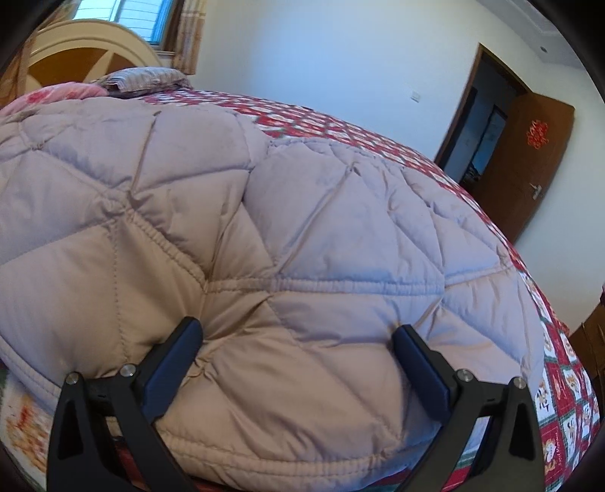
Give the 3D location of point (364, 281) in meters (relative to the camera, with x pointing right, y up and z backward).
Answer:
(0.033, -0.010, -0.106)

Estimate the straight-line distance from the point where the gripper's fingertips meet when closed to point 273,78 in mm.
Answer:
1932

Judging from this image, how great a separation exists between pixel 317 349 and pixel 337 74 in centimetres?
195.3

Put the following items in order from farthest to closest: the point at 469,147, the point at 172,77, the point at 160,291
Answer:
the point at 469,147 → the point at 172,77 → the point at 160,291

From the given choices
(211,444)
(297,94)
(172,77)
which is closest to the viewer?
(211,444)

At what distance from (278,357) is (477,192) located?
278.8cm

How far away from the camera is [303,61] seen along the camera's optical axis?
131.4 cm

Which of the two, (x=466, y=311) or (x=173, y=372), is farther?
(x=466, y=311)

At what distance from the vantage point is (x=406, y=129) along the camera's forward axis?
1.552 meters

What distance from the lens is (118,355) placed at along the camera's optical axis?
0.079m

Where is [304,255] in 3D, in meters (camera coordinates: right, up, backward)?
(0.005, 0.003, -0.107)

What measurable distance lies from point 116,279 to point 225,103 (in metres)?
0.904

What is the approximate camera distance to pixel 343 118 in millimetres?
1576

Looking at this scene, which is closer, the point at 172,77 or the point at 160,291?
the point at 160,291

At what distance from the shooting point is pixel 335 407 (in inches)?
2.96

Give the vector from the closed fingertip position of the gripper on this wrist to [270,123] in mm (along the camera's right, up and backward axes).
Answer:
(-59, 400, -421)

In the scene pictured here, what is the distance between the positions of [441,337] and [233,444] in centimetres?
10.9

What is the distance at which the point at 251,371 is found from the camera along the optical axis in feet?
0.279

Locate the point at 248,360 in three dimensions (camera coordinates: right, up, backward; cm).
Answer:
(-1.7, -4.0, -8.8)

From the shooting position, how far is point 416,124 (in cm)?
151.6

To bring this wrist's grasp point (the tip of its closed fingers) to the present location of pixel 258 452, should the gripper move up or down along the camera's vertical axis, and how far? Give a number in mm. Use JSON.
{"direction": "down", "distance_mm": 34}

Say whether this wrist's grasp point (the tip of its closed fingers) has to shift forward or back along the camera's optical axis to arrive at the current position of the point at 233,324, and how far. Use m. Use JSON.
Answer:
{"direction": "back", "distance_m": 0.029}

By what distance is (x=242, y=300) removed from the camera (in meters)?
0.102

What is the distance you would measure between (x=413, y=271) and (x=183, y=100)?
3.303ft

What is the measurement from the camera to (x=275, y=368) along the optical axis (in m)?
0.085

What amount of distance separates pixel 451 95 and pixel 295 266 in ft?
7.571

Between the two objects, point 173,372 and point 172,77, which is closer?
point 173,372
